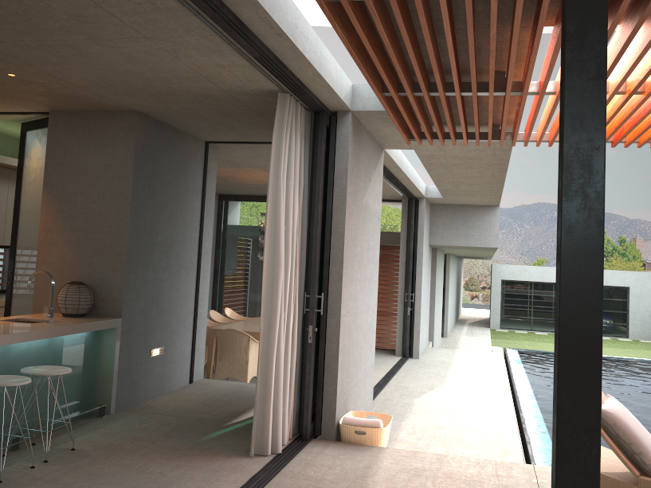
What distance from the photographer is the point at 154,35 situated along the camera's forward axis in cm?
443

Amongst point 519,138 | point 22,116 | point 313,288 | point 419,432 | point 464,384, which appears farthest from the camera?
point 464,384

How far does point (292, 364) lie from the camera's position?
20.3 ft

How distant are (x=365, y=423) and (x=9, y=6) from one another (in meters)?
4.36

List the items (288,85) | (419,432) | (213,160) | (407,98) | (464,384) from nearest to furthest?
(288,85), (407,98), (419,432), (213,160), (464,384)

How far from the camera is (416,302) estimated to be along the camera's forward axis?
14429 mm

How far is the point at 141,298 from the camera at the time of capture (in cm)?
721

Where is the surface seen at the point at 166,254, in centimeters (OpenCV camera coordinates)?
(-175, 11, 771)

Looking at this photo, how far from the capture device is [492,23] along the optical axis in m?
3.37

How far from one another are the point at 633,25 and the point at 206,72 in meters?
3.07

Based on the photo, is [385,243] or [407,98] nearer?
[407,98]

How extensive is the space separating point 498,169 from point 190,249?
4388 millimetres

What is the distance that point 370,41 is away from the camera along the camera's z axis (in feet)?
12.5

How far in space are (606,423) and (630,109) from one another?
87.7 inches

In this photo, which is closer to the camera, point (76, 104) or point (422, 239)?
point (76, 104)

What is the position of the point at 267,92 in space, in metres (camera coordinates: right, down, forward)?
(-0.49, -1.28, 5.87)

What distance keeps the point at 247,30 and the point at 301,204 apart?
232 centimetres

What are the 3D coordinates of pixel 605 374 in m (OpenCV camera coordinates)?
(5.33, 2.48, 13.77)

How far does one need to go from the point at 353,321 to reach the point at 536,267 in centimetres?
2502

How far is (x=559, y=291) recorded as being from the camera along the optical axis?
84.5 inches

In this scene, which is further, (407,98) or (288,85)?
(407,98)

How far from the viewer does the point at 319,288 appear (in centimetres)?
651

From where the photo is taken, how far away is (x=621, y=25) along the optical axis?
3663 mm
